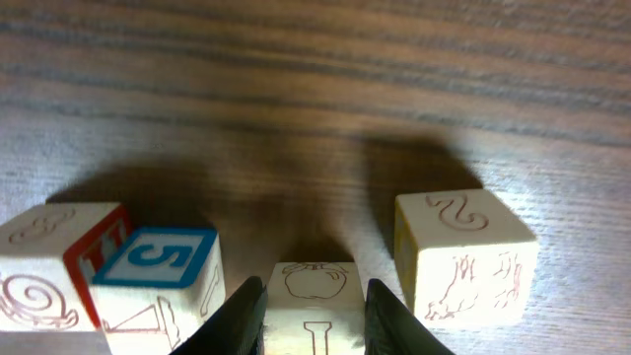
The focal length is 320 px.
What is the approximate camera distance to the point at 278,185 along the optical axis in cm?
10.8

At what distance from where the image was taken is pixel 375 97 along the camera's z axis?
95 mm

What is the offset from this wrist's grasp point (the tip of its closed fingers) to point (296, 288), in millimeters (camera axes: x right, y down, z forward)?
(-5, 1, 8)

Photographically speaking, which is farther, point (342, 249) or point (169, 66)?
point (342, 249)

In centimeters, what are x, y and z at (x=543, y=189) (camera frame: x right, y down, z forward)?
(7.7, 0.4, 10.6)

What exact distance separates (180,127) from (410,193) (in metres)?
0.08

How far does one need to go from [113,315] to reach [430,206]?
0.10m

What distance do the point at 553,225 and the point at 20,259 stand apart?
0.541 ft

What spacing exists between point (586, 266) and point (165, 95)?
159mm

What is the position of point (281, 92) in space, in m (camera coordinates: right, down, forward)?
(-0.009, -0.025, 0.095)

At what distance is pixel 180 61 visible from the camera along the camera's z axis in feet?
0.30

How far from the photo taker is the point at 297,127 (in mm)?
99

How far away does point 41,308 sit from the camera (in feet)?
0.30

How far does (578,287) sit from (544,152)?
0.205 ft

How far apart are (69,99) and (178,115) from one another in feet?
0.11

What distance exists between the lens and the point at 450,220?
8.9 cm

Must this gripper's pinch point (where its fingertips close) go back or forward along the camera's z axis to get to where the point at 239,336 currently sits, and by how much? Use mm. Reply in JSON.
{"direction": "back", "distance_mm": 28}

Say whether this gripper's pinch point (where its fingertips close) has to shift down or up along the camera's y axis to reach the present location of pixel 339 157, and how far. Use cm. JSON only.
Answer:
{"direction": "up", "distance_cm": 4.1}

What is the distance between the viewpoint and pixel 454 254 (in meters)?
0.08

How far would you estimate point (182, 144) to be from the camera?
0.10 metres

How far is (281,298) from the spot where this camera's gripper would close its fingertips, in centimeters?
1.0

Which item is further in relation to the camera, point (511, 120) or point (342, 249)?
point (342, 249)

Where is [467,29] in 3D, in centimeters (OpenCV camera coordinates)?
(4.2, -4.0, 8.6)

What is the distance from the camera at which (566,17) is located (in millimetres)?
85
